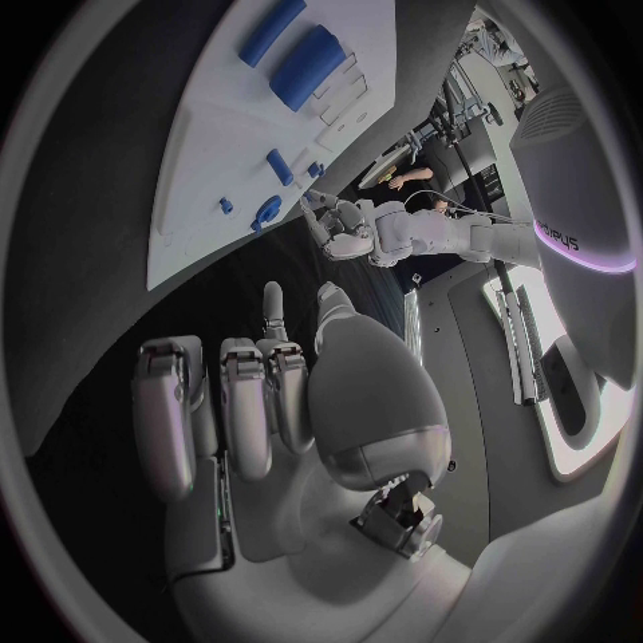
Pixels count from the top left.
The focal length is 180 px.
what is distance between the board at pixel x=228, y=149 and the spot at x=382, y=277
Tell me briefly.

88.8 inches or so.

Camera-wise, the spot at x=450, y=287 or the board at pixel x=228, y=149, which is closer? Tell me briefly.

The nearer one is the board at pixel x=228, y=149.

i need the depth for the spot at x=177, y=194
Tell me briefly.

Estimated at 4.4 inches.

Given the spot at x=244, y=212 and the spot at x=470, y=398, return the one farther from the camera. Tell me briefly.

The spot at x=470, y=398 is the farther one.

How far back from the lens is the spot at x=231, y=169? Tell me briefly.

Roughly 5.7 inches.

So which is further, the spot at x=320, y=261 or the spot at x=382, y=277? Tell me briefly.

The spot at x=382, y=277 lies farther out.

